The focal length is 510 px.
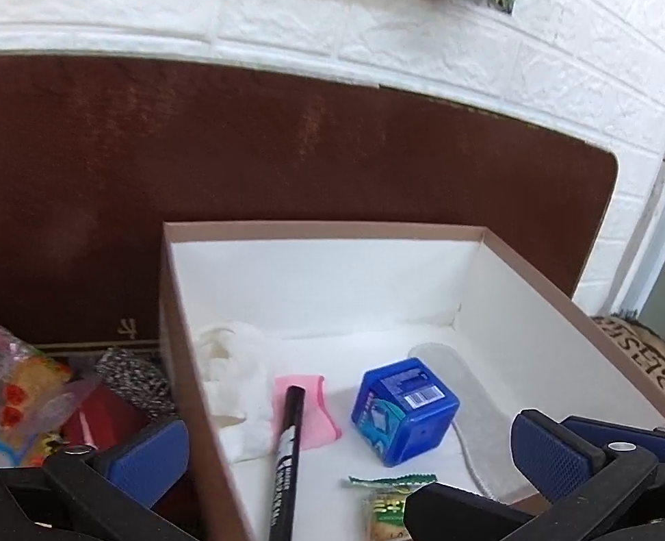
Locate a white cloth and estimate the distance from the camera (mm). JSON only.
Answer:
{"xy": [229, 379], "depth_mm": 346}

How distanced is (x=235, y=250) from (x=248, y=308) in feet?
0.187

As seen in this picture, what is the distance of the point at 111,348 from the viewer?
14.09 inches

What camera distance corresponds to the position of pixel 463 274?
497mm

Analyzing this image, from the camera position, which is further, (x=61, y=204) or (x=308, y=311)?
(x=308, y=311)

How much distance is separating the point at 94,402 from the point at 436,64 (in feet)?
1.266

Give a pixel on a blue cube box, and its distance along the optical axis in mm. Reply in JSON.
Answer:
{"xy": [403, 403], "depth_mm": 341}

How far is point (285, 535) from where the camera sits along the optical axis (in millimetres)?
277

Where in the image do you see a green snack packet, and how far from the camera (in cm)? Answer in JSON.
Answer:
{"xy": [386, 506], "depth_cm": 30.2}

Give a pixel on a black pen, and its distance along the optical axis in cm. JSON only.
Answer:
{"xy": [287, 461], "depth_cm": 32.2}

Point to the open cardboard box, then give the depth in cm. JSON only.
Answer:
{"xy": [571, 311], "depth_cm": 38.5}

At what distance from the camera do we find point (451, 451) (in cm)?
38.0

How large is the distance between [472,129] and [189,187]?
0.824ft

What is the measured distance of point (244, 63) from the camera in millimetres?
338

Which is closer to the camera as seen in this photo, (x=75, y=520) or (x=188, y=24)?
(x=75, y=520)

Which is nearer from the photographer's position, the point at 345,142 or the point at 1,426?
the point at 1,426

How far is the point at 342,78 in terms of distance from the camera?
14.73 inches

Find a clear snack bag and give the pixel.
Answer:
(24, 386)

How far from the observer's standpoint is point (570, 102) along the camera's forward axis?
1.737 feet

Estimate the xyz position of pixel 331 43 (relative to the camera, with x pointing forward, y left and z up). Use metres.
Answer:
(0.382, 0.002, 0.182)

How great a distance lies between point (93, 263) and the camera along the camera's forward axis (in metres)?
0.352

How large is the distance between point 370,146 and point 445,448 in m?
0.249

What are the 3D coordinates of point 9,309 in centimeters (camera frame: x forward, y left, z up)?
(33.6, 24.9, -2.7)
